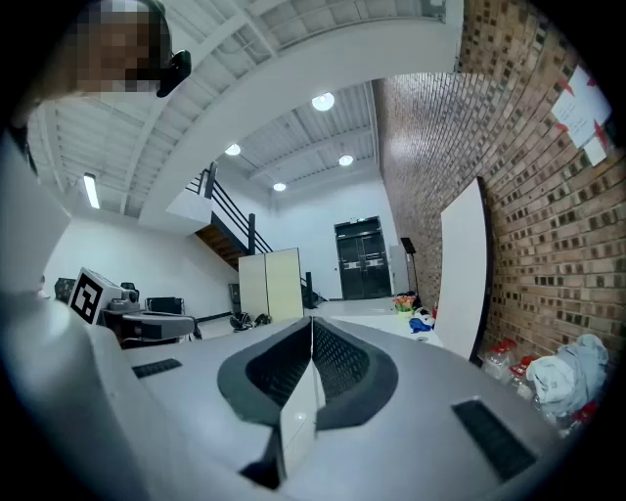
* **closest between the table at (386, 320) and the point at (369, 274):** table at (386, 320)
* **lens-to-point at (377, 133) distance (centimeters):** 406
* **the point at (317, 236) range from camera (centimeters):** 661
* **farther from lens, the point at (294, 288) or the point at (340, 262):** point at (340, 262)
